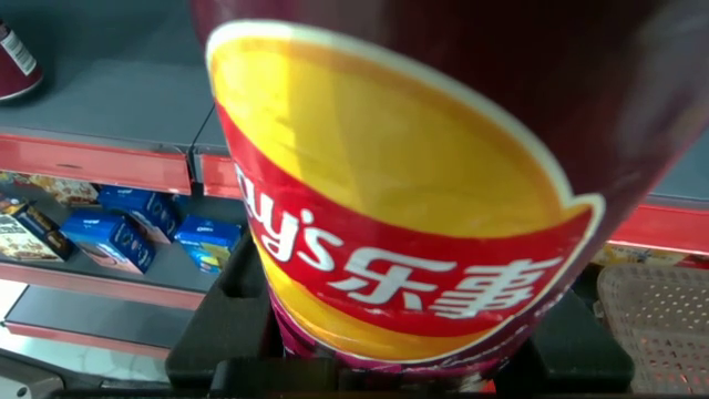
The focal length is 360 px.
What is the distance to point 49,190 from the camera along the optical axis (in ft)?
2.604

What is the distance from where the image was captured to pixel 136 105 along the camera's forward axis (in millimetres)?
392

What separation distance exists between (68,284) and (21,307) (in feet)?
1.822

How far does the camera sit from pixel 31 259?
2.340 ft

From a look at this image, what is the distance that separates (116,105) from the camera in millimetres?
392

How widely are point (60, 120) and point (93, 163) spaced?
7.3 centimetres

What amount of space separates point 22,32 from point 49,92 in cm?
14.6

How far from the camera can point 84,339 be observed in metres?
1.016

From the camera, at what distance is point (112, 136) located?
14.30 inches

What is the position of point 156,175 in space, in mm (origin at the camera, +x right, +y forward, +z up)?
(-192, 354, 23)

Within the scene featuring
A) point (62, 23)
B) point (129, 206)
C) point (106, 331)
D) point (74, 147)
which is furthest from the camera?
point (106, 331)

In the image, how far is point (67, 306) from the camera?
3.482ft

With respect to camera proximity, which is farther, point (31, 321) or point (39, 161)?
point (31, 321)

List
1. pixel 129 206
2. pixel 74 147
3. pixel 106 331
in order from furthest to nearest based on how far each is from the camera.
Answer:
1. pixel 106 331
2. pixel 129 206
3. pixel 74 147

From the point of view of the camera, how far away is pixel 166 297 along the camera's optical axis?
2.251 feet

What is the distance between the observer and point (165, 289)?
673 mm

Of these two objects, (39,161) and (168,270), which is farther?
(168,270)

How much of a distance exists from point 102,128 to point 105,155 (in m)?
0.042

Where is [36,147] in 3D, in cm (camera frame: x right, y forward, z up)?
(-31.7, 36.0, 5.1)

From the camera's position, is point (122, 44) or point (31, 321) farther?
point (31, 321)

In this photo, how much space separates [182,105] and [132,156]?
0.079m

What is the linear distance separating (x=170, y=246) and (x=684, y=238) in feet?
2.500

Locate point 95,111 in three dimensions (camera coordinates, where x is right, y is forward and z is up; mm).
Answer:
(-276, 386, 94)
